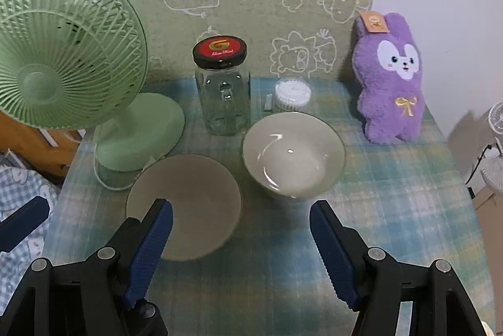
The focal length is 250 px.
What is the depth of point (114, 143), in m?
0.368
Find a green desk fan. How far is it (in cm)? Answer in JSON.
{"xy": [58, 45], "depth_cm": 15.4}
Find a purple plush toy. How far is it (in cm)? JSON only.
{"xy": [387, 67], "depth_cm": 32.3}
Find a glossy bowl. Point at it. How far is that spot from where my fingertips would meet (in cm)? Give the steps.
Where the fingertips would meet: pixel (242, 208), depth ~ 12.9 cm
Glossy bowl: pixel (292, 152), depth ~ 33.0 cm
Forward = object depth - fingertip depth = 33.0 - 12.9 = 20.1 cm
Right of the fingertips ~ 6.9 cm
Down from the fingertips ~ -2.0 cm
Total distance = sqrt(forward**2 + right**2 + down**2) = sqrt(20.1**2 + 6.9**2 + (-2.0)**2) = 21.3 cm
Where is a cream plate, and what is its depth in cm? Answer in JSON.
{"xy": [201, 190], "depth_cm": 28.5}
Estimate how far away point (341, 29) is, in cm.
38.4
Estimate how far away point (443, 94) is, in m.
0.469
